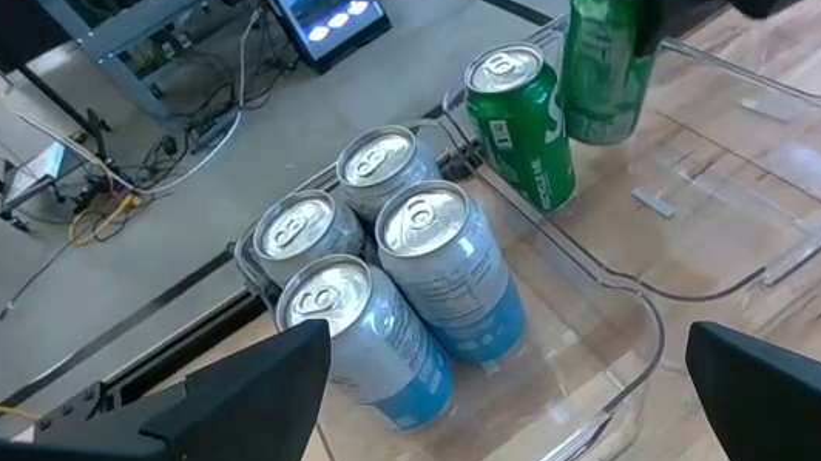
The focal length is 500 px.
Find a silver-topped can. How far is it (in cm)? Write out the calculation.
Pixel: (443, 261)
Edge pixels: (412, 303), (496, 241)
Apparent size = √((496 - 412)² + (303 - 241)²) = 104 px
Physical size ≈ 6.0 cm
Depth = focal length · physical size / apparent size = 500 · 6.0 / 104 = 28.8 cm
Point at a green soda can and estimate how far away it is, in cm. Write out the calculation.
Pixel: (607, 60)
Edge pixels: (563, 52), (652, 64)
Apparent size = √((652 - 563)² + (64 - 52)²) = 90 px
Physical size ≈ 6.0 cm
Depth = focal length · physical size / apparent size = 500 · 6.0 / 90 = 33.3 cm
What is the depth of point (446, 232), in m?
0.27
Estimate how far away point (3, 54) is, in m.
2.47
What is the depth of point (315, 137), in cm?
224.3
